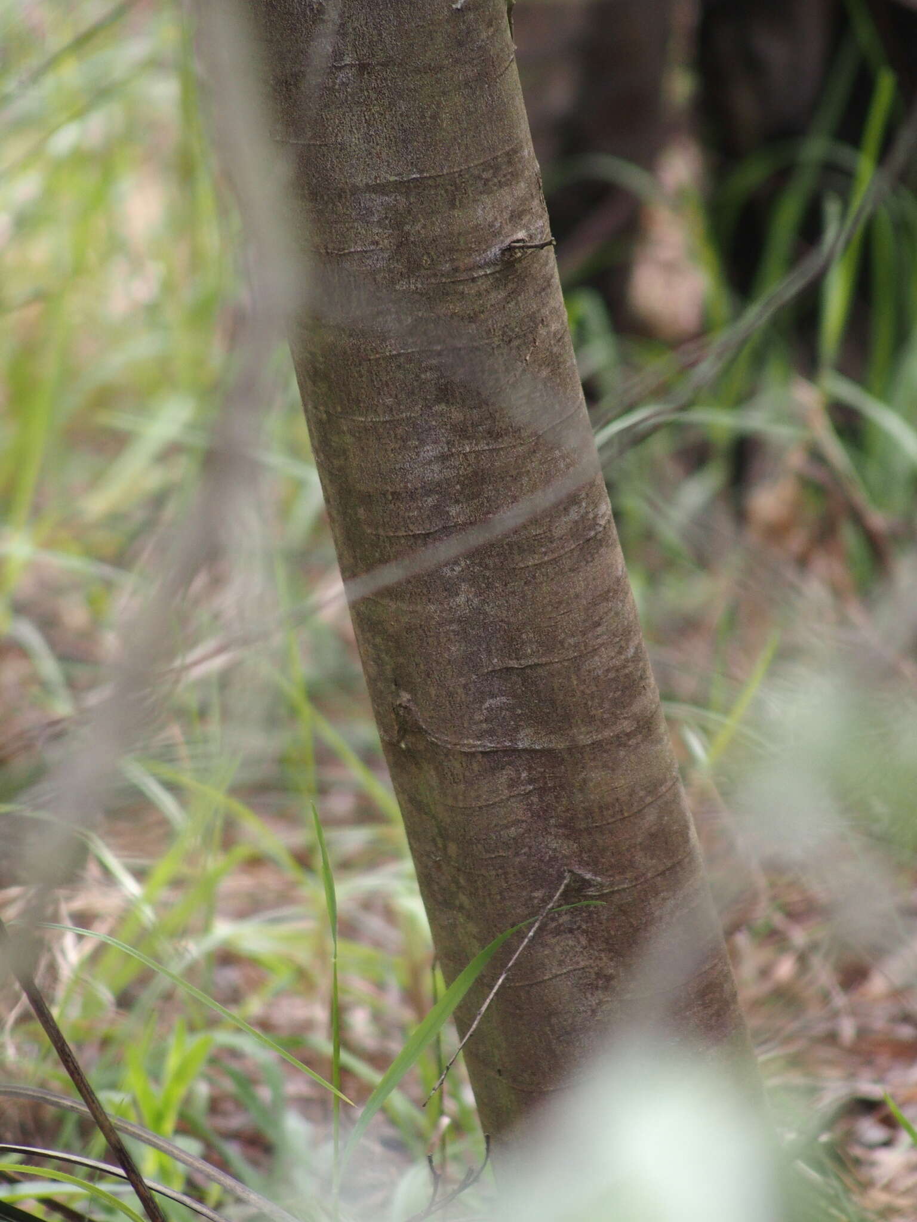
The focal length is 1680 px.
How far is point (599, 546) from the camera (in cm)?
63.2
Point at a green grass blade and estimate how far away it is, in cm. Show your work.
Pixel: (334, 996)
Endpoints: (312, 805), (334, 1209)
Size in the image = sqrt((334 - 312)^2 + (1209 - 805)^2) = 405 px
Real size: about 15.6 cm
Distance from the camera = focal length * real size / size in the image = 1680 * 15.6 / 405 = 64.7 cm
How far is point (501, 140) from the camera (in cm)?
58.7
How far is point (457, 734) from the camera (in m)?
0.635
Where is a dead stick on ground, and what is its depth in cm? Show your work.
Pixel: (499, 984)
Endpoints: (423, 1104), (568, 872)
Size in the image = sqrt((568 - 423)^2 + (1104 - 872)^2) = 274 px
Real size: about 10.5 cm
Distance from the camera = focal length * real size / size in the image = 1680 * 10.5 / 274 = 64.4 cm
